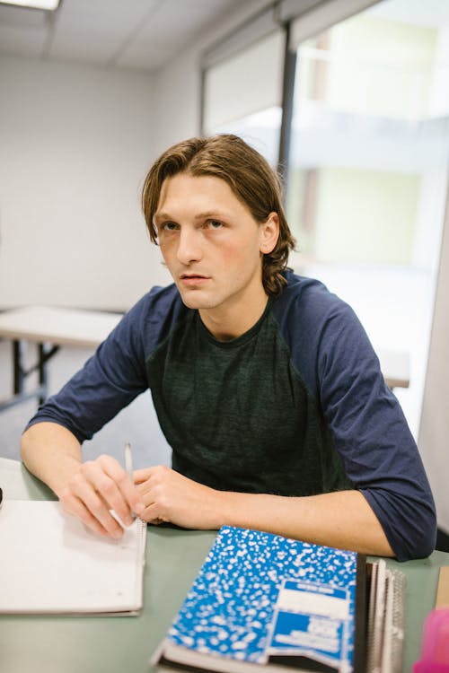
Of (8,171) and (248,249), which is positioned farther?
(8,171)

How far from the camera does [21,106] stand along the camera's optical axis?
5293 millimetres

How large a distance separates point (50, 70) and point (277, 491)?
5411 millimetres

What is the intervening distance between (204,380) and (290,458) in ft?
0.80

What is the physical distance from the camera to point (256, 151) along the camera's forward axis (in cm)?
119

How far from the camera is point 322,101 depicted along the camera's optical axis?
3.80 meters

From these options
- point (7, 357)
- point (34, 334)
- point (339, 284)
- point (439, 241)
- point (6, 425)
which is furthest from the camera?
point (7, 357)

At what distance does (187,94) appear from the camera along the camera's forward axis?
4.78 meters

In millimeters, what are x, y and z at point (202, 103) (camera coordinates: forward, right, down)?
(4465, -180, -1904)

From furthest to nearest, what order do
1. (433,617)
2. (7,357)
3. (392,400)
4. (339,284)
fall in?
(7,357) → (339,284) → (392,400) → (433,617)

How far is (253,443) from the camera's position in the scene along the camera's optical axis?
1112 mm

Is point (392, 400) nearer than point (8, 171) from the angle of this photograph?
Yes

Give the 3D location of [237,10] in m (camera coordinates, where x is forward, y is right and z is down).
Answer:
(3.74, 0.09, -2.23)

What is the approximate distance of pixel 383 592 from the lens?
0.67 m

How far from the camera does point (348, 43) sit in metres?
3.30

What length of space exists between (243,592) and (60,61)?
19.0 feet

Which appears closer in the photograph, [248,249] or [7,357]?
[248,249]

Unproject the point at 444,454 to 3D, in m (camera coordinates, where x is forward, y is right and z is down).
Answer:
(2.13, 0.86, 0.46)

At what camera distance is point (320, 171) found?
16.5 feet

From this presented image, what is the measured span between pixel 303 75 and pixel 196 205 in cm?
268

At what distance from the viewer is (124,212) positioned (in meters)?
5.81

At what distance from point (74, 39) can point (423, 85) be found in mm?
3186

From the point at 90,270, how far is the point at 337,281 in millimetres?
2790
